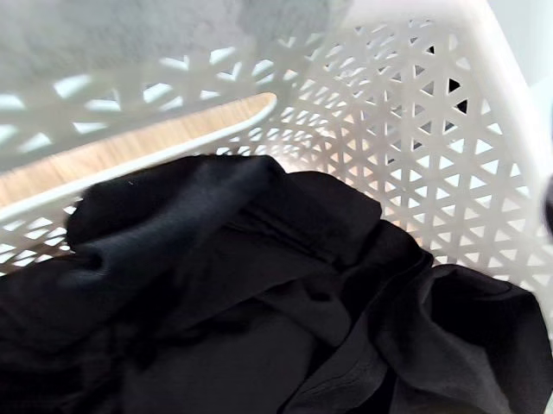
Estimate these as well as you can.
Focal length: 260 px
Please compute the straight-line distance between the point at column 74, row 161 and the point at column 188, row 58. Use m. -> Roughly 0.047 metres
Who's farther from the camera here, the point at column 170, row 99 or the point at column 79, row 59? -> The point at column 170, row 99
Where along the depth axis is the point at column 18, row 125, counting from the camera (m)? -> Roughly 0.068 metres
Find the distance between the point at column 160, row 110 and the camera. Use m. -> Roughly 0.090 metres
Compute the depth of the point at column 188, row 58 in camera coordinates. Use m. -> Roughly 0.079 metres
